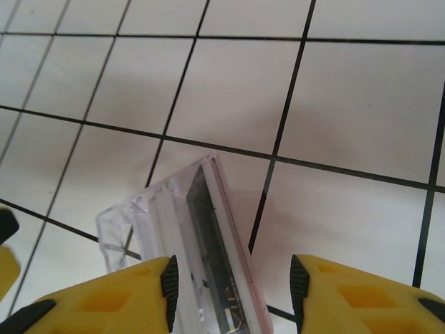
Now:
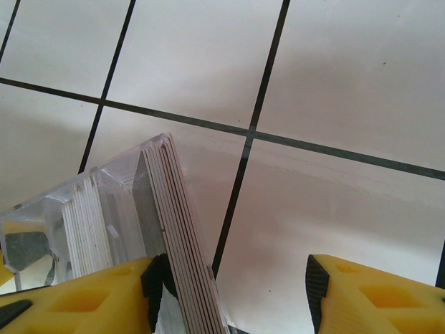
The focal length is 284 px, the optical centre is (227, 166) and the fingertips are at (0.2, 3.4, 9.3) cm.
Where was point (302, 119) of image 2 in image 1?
[310, 146]
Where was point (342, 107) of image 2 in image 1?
[339, 137]
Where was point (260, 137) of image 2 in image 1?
[280, 160]
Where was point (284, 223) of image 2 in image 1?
[297, 222]
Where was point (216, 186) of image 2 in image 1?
[248, 198]
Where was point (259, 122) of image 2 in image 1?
[279, 150]
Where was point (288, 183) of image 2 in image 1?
[301, 193]
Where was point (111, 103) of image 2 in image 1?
[170, 138]
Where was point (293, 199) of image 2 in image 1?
[305, 205]
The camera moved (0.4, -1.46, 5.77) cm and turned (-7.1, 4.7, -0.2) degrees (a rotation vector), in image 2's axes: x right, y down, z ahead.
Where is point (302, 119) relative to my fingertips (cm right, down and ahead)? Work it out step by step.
Same point in image 1: (310, 146)
Lens distortion: small
With the camera's turn undone = (310, 146) rotated by (7.1, -4.7, 0.2) degrees = (286, 111)
Parallax in x = 286 - 302 = -16 px
Pixels from centre = 286 - 227 = 59 px
Depth = (focal length · move right - pixels from centre · move ahead) / parallax = (284 · 0.4 - 59 · 5.77) / (-16) = (113.6 - 340.43) / (-16) = -226.83 / (-16) = 14.2 cm
Right of the camera = (x - centre x) · depth / focal length = (302 - 227) · 14.2 / 284 = 3.8 cm
Down from the camera = (y - centre y) · depth / focal length = (119 - 166) · 14.2 / 284 = -2.4 cm
From the fingertips = (right, down, depth) - fingertips = (3.8, -2.4, 14.2) - (0.2, 3.4, 9.3) = (3.6, -5.8, 4.9) cm
Between the fingers? no
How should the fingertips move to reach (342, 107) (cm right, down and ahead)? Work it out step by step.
Same point in image 1: (339, 137)
Lens distortion: small
With the camera's turn undone = (339, 137) rotated by (7.1, -4.7, 0.2) degrees = (315, 102)
Parallax in x = 315 - 342 = -27 px
Pixels from centre = 315 - 227 = 88 px
Depth = (focal length · move right - pixels from centre · move ahead) / parallax = (284 · 0.4 - 88 · 5.77) / (-27) = (113.6 - 507.76) / (-27) = -394.16 / (-27) = 14.6 cm
Right of the camera = (x - centre x) · depth / focal length = (342 - 227) · 14.6 / 284 = 5.9 cm
Down from the camera = (y - centre y) · depth / focal length = (107 - 166) · 14.6 / 284 = -3.0 cm
From the fingertips = (right, down, depth) - fingertips = (5.9, -3.0, 14.6) - (0.2, 3.4, 9.3) = (5.7, -6.4, 5.3) cm
Between the fingers? no
